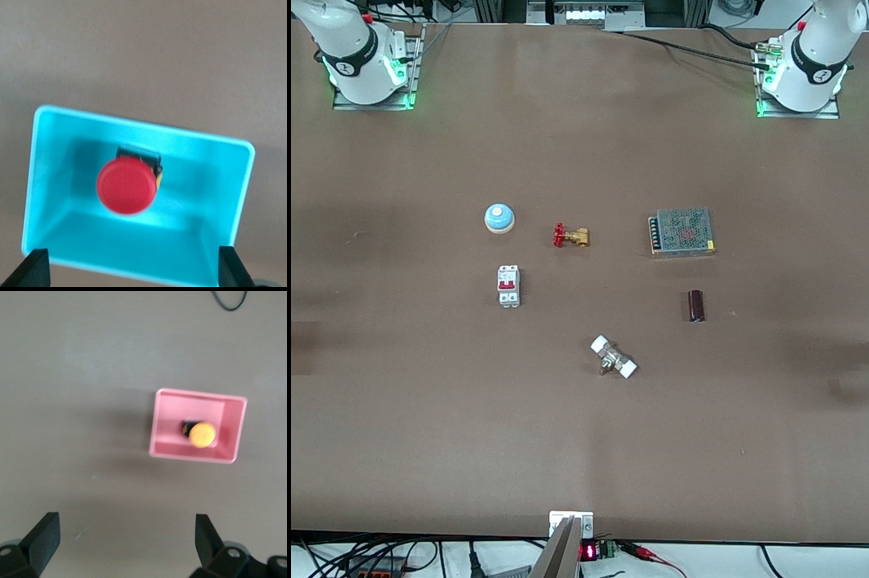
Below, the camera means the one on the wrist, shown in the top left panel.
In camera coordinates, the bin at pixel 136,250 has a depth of 0.228 meters.
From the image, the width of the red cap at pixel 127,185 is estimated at 0.038 meters.
